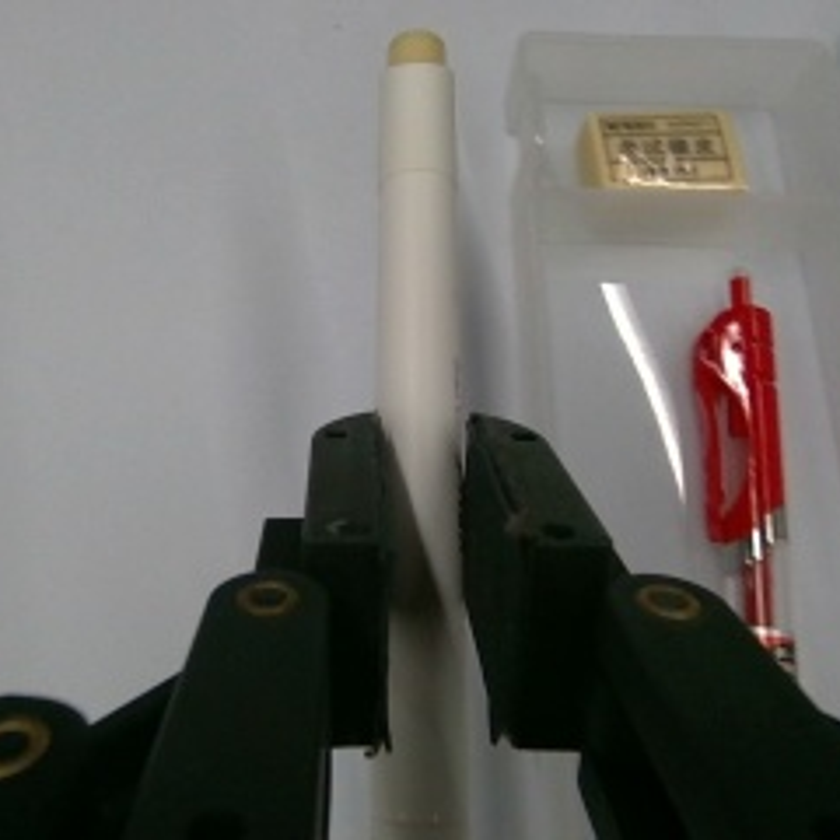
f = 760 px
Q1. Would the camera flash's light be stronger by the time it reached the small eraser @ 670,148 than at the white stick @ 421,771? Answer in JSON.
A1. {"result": "no"}

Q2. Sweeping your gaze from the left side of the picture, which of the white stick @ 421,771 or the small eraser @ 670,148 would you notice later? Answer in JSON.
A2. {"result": "the small eraser"}

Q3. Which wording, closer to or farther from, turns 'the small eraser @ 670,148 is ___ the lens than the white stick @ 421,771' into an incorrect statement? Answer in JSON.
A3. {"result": "closer to"}

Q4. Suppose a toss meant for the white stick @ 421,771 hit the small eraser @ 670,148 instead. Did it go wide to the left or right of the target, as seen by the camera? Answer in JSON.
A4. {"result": "right"}

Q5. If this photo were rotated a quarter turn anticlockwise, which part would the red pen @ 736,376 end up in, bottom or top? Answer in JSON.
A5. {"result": "top"}

